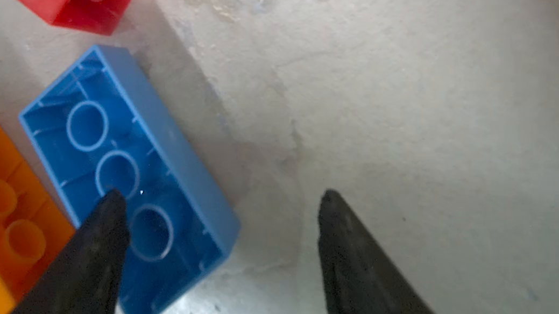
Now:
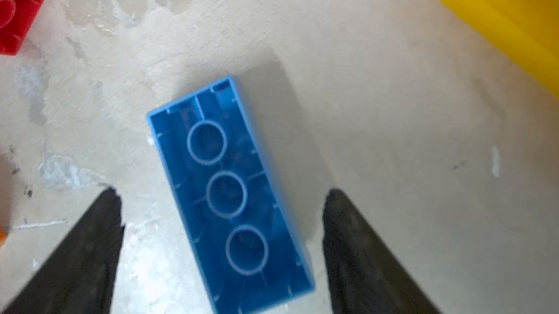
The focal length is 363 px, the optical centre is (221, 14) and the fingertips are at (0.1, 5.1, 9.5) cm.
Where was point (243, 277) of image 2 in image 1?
out of view
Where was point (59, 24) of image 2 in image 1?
[165, 2]
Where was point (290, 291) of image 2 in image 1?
out of view
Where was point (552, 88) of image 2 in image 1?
out of view
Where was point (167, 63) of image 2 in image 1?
[305, 63]
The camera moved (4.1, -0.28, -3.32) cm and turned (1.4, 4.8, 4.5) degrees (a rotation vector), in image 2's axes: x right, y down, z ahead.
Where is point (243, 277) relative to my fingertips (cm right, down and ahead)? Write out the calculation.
Same point in image 1: out of view, so can't triangulate
Depth by eye ≈ 12.2 cm
Right of the camera ≈ 0.7 cm
Down from the camera ≈ 8.3 cm
Offset = (right, down, depth) - fingertips = (0.7, 8.3, 12.2) - (0.1, 5.1, 9.5) = (0.6, 3.2, 2.7) cm
Between the fingers? no
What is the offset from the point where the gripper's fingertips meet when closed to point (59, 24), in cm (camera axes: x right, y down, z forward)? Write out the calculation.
Same point in image 1: (165, 2)
Lens distortion: small
With the camera's turn undone = (165, 2) rotated by (-1.4, -4.8, -4.5) degrees = (133, 16)
Disparity in x = 133 - 59 = 74 px
Pixels from centre = 133 - 221 = -88 px
Depth = (focal length · move right - pixels from centre · move ahead) / disparity = (363 · 4.1 - (-88) · (-3.32)) / 74 = (1488.3 - 292.16) / 74 = 1196.14 / 74 = 16.2 cm
Right of the camera = (x - centre x) · depth / focal length = (59 - 221) · 16.2 / 363 = -7.2 cm
Down from the camera = (y - centre y) · depth / focal length = (24 - 14) · 16.2 / 363 = 0.4 cm
Offset = (right, down, depth) - fingertips = (-7.2, 0.4, 16.2) - (0.1, 5.1, 9.5) = (-7.3, -4.7, 6.7) cm
Between the fingers? no
